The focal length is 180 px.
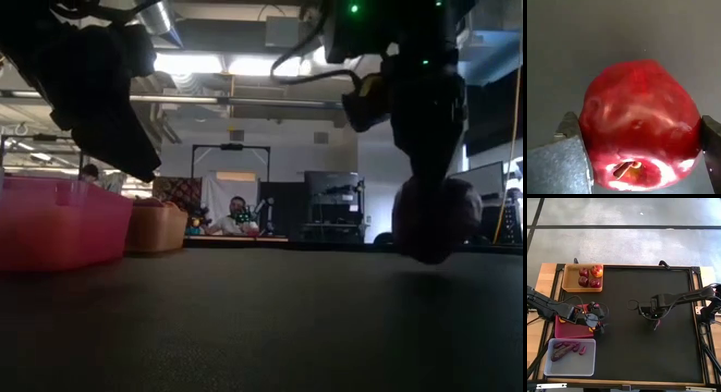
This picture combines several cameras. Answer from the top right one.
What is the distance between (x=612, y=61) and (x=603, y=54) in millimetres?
10

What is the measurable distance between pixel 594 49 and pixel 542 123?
0.304 feet

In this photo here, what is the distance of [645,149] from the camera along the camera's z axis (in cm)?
8.2

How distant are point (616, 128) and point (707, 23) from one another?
0.442 ft

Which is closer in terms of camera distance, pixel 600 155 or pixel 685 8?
pixel 600 155

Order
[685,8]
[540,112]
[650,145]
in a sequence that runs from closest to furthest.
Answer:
[650,145], [685,8], [540,112]

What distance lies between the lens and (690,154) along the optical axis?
90 mm

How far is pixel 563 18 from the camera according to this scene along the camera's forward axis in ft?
0.540

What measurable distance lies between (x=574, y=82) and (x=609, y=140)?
0.360ft

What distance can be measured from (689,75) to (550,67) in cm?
13.2

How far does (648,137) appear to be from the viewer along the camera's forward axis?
3.22 inches

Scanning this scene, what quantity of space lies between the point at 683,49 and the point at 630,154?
4.68 inches

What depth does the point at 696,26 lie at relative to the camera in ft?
0.518

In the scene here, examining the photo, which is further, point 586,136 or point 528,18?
point 528,18

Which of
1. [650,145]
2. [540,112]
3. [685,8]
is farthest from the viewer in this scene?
[540,112]

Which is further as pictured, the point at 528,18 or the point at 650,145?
the point at 528,18

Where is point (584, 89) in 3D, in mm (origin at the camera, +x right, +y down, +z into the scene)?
(-37, -8, 181)

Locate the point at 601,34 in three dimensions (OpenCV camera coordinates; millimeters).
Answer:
(-20, -56, 166)

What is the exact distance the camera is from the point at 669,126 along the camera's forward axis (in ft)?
0.273

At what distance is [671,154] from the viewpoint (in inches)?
3.35

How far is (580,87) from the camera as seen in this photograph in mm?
181

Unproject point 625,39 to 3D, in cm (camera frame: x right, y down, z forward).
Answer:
(0.2, -5.2, 16.6)

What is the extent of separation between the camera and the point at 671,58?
0.167 m
